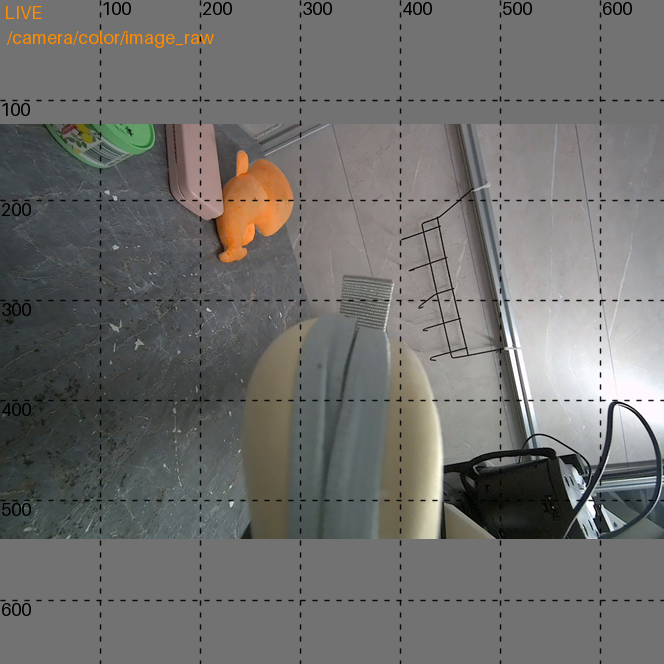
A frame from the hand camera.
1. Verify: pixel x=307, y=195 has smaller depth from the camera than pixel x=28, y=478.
no
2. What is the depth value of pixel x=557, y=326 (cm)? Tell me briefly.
Pixel x=557, y=326 sits about 67 centimetres away.
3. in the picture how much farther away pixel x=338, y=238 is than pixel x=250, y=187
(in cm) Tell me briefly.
Approximately 31 centimetres.
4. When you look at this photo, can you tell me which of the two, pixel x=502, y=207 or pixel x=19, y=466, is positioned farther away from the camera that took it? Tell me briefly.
Pixel x=502, y=207, by depth.
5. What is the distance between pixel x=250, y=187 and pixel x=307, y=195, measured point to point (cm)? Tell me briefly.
Around 35 centimetres.
